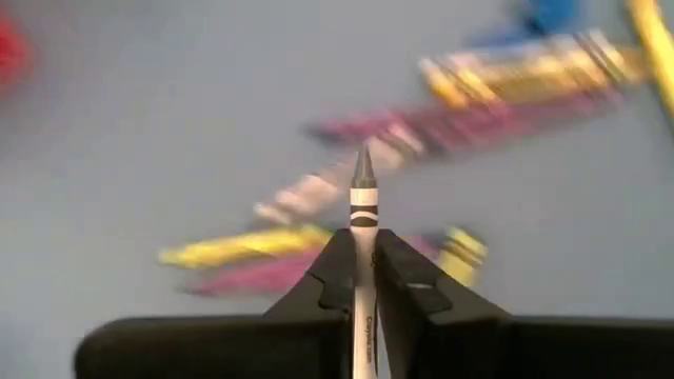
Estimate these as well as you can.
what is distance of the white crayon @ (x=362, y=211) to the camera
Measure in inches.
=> From where the picture was taken, the white crayon @ (x=362, y=211) is about 4.0 inches away.
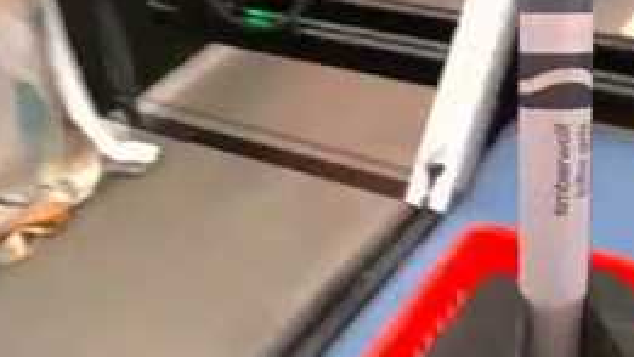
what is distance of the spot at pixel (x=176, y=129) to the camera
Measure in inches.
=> From where the picture was taken, the spot at pixel (x=176, y=129) is about 83.2 inches away.
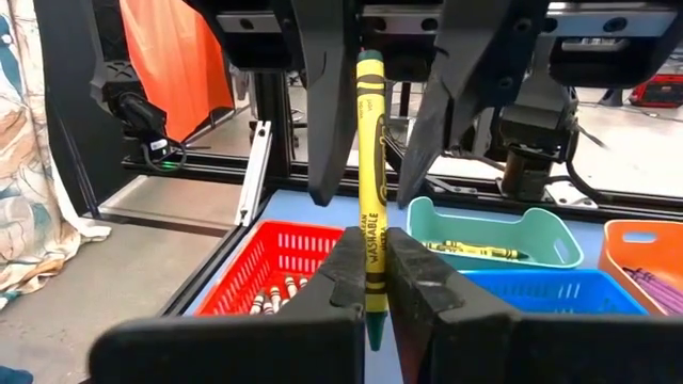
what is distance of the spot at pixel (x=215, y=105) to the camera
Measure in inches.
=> From where the picture was taken, the spot at pixel (x=215, y=105) is about 128.2 inches away.
